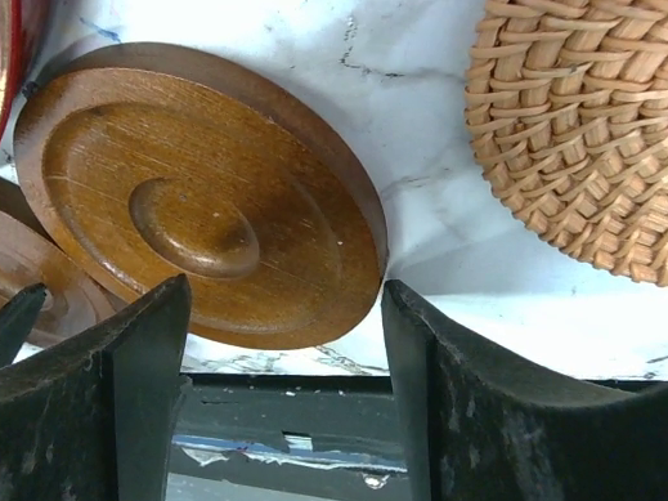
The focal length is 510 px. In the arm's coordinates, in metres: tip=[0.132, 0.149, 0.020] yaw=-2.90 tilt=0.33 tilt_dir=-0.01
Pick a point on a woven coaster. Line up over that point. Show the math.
Woven coaster: pixel (590, 74)
Spot straight below the gripper: (286, 285)
Offset right in the picture ≈ 0.058 m
Offset up in the picture ≈ 0.075 m
Picture right, in the arm's axes = (cos(yaw), sin(yaw)) = (cos(-2.90), sin(-2.90)) = (-0.971, -0.239)
Picture up, in the arm's axes = (-sin(yaw), cos(yaw)) = (0.239, -0.971)
Move = offset right × picture right + offset up × picture up = 0.058 × (-0.971, -0.239) + 0.075 × (0.239, -0.971) = (-0.038, -0.087) m
Target = tip + move = (0.132, 0.149) + (-0.038, -0.087) = (0.094, 0.062) m
Length of the move = √((-0.038)² + (-0.087)²) = 0.095 m
Lined up before moving (within 0.02 m)? 0.095 ≥ 0.02, so no
